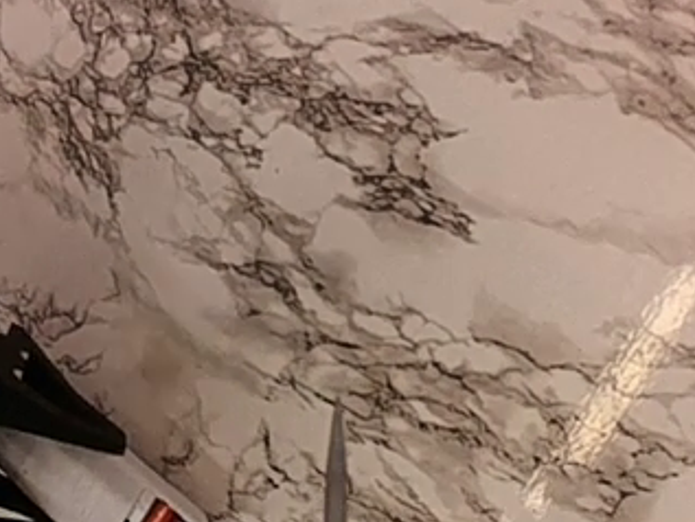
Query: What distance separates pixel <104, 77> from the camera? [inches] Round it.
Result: about 18 in
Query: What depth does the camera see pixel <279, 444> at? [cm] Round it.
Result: about 35 cm
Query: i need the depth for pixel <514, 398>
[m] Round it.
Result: about 0.33 m
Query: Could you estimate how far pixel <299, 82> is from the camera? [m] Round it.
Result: about 0.41 m
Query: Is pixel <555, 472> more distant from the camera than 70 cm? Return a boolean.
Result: false
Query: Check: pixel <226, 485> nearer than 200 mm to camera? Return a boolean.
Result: false
